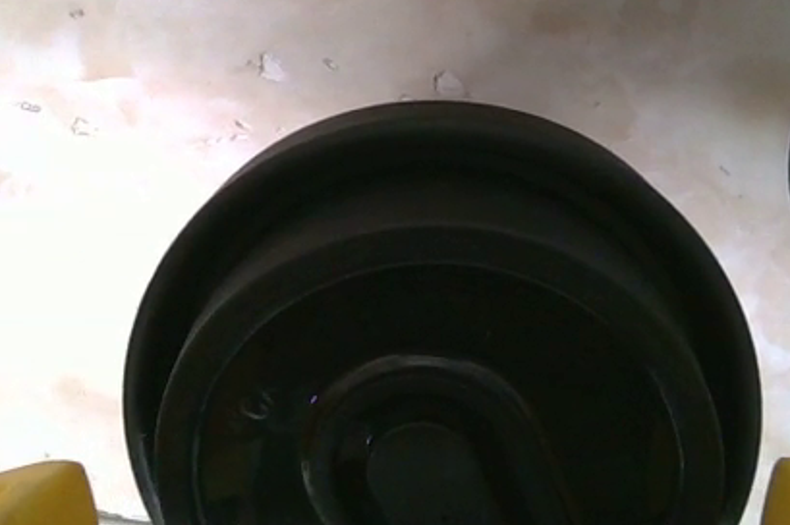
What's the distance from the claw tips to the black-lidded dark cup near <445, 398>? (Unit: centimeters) ~1.4 cm
